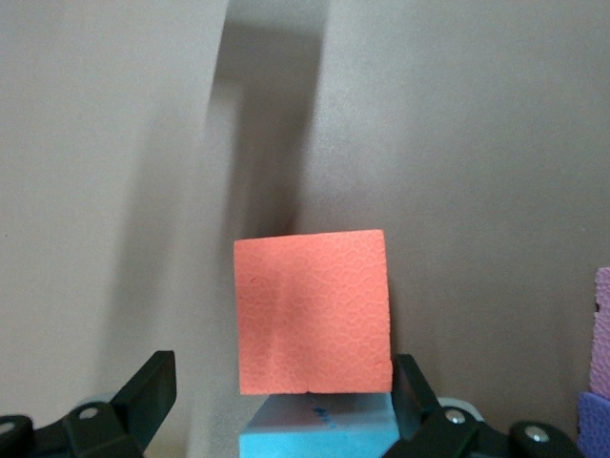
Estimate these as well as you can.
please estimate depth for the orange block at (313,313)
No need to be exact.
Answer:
Approximately 14 centimetres
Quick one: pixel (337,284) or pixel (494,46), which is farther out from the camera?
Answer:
Pixel (494,46)
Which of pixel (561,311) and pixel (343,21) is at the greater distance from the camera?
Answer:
Pixel (343,21)
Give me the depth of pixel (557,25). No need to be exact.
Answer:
Approximately 20 centimetres
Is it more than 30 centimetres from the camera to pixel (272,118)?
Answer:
Nope
